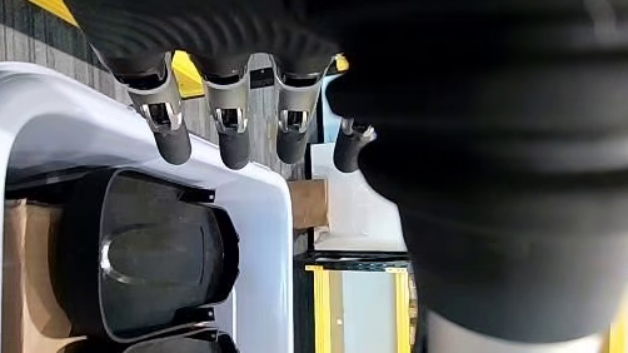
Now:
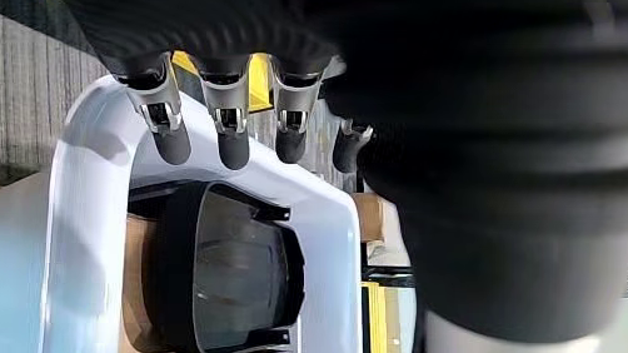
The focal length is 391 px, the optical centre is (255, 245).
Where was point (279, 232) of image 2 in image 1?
[211, 213]
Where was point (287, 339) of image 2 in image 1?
[211, 316]
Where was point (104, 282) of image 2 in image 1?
out of view
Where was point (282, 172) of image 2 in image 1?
[198, 158]
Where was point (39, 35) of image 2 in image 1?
out of view
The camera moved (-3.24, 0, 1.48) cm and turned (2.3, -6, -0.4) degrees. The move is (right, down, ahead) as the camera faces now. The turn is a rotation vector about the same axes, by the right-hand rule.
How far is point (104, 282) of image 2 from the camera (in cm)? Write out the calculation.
In image 1: out of view, so can't triangulate
Depth ~ 14.4 cm
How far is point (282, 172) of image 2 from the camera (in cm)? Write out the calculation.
In image 1: (198, 158)
Lens distortion: small
With the camera's turn undone = (198, 158) rotated by (-2.3, 6, 0.4) degrees = (240, 175)
Shift in x = 240 - 282 = -42 px
Pixels from centre = 240 - 255 = -15 px
Depth = (focal length * move right - pixels from centre * move ahead) / shift = (391 * (-3.24) - (-15) * 1.48) / (-42) = (-1266.84 - (-22.2)) / (-42) = -1244.64 / (-42) = 29.6 cm
